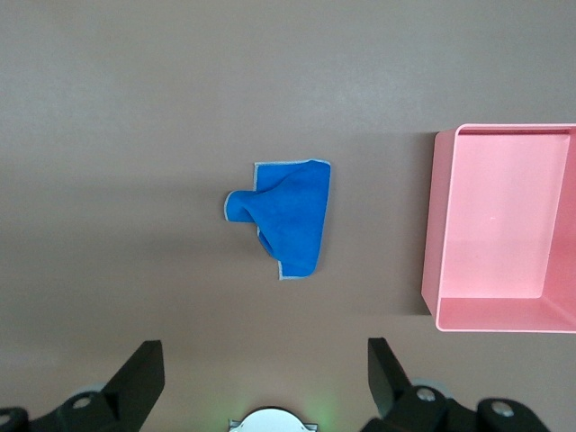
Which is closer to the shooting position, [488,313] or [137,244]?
[488,313]

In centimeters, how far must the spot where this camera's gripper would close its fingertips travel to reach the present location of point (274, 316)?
52.7

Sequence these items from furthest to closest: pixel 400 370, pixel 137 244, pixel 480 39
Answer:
pixel 137 244
pixel 480 39
pixel 400 370

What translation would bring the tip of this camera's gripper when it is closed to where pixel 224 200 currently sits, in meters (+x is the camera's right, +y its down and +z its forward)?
(-0.107, -0.090, 0.461)

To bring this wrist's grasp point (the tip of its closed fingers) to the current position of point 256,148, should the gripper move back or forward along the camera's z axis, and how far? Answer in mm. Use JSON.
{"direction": "forward", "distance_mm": 438}

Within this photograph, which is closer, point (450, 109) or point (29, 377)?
point (450, 109)

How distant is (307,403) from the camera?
717 millimetres

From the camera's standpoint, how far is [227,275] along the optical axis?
65.8 cm

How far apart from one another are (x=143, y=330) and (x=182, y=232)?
22.5cm

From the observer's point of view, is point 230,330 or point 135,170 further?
point 230,330

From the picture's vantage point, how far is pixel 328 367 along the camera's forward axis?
0.695 metres

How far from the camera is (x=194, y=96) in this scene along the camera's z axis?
1.918 ft

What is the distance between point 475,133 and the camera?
57.8 cm

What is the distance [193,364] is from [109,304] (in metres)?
0.206

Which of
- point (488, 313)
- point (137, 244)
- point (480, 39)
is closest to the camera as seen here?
point (480, 39)

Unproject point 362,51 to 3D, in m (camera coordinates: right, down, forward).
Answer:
(0.116, -0.267, 0.558)

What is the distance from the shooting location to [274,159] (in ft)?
1.985

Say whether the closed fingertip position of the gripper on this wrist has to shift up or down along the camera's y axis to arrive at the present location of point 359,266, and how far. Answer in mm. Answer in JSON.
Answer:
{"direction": "down", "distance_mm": 32}

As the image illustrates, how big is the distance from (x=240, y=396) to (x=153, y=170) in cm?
48.7

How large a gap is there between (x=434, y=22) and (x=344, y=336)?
0.569 m

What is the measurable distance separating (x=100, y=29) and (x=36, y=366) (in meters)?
0.678

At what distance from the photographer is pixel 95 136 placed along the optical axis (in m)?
0.606

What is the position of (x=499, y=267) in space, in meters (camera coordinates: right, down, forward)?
(0.382, 0.092, 0.630)

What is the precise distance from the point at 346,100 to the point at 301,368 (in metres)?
0.518

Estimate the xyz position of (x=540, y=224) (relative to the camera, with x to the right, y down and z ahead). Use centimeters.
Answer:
(44.1, 1.3, 60.8)

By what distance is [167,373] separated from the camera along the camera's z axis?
712mm

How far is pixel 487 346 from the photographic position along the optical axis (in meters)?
0.669
